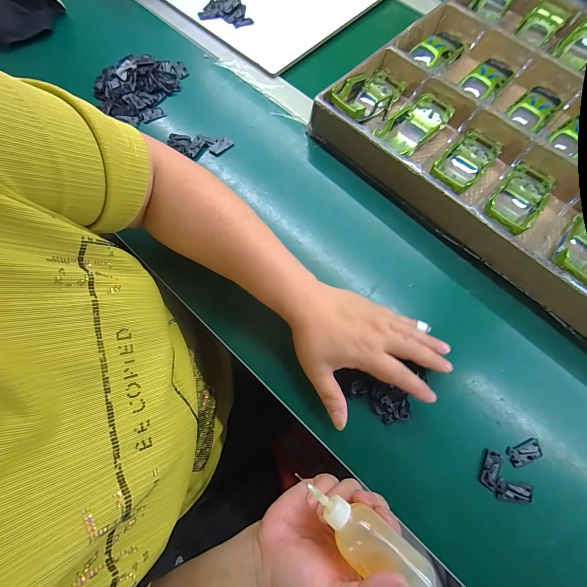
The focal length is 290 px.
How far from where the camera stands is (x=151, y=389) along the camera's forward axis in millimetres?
227

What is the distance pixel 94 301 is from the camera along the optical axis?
21.0 centimetres

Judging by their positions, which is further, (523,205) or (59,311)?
(523,205)

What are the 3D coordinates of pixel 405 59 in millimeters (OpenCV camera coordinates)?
(159, -333, 416)

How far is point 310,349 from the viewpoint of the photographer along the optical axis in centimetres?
28.9

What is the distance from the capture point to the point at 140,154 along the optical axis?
24.4 centimetres

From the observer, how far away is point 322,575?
0.716 feet

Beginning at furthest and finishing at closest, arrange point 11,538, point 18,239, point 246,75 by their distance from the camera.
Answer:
point 246,75 → point 18,239 → point 11,538

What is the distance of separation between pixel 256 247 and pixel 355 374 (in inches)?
7.00

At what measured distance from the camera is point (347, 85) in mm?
398

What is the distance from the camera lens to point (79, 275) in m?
0.203

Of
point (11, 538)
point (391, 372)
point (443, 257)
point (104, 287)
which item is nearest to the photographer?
point (11, 538)

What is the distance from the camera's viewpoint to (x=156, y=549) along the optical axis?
201 millimetres

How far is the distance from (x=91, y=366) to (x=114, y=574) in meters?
0.125

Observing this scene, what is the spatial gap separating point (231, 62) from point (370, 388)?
0.518 m

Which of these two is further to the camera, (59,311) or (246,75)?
(246,75)

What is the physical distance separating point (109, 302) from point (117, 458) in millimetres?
108

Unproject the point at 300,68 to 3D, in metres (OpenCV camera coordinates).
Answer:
(0.012, -0.372, 0.485)

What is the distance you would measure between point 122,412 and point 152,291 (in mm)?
101

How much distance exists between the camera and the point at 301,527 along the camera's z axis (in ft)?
0.825

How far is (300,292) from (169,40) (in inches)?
20.00

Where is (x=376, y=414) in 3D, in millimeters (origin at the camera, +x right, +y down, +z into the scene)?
(87, 127, 309)

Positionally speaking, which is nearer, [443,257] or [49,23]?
[443,257]
